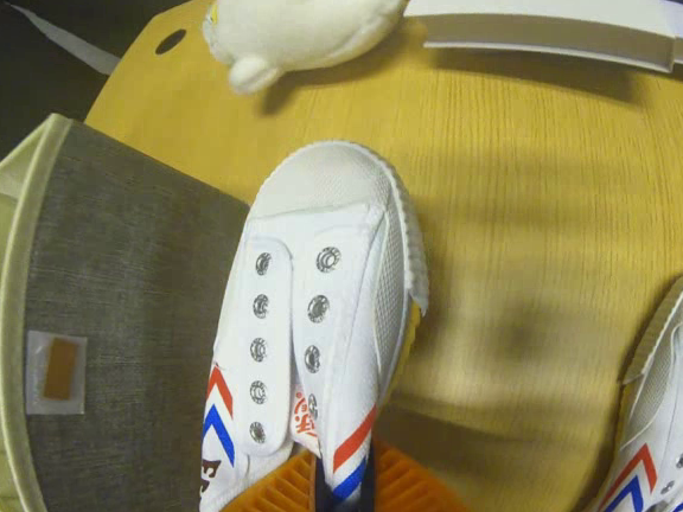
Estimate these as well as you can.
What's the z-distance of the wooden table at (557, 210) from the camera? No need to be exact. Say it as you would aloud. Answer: Twenty-one centimetres.
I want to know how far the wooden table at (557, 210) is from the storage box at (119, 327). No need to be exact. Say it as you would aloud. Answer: Twenty-six centimetres.
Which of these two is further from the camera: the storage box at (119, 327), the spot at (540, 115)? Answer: The spot at (540, 115).
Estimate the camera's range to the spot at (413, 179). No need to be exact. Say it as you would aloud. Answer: Twenty-five centimetres.
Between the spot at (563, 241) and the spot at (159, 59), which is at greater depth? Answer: The spot at (159, 59).
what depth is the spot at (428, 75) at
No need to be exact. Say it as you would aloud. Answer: Twenty-seven centimetres.
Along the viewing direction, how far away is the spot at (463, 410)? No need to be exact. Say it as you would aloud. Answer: Twenty centimetres.
